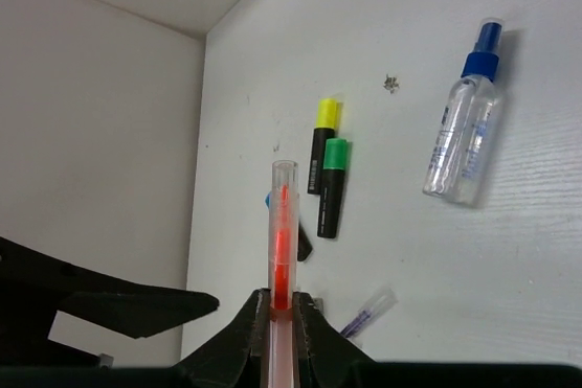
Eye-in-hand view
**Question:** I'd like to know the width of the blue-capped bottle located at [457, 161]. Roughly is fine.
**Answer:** Approximately 32 mm.

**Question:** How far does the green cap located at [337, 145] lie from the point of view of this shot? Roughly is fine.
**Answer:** Approximately 428 mm.

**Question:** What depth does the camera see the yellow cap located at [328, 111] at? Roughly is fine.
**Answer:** Approximately 449 mm.

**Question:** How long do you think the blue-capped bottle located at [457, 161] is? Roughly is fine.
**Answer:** Approximately 130 mm.

